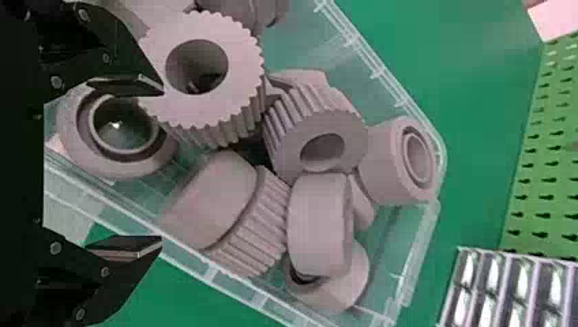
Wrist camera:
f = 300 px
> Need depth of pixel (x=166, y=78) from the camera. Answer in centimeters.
22.8 centimeters
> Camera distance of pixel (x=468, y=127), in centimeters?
68.4 centimeters
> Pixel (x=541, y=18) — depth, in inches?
47.9 inches
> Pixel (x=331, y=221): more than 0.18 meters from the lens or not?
yep
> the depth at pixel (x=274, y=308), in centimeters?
23.0 centimeters
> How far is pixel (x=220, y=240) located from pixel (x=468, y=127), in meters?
0.655 meters
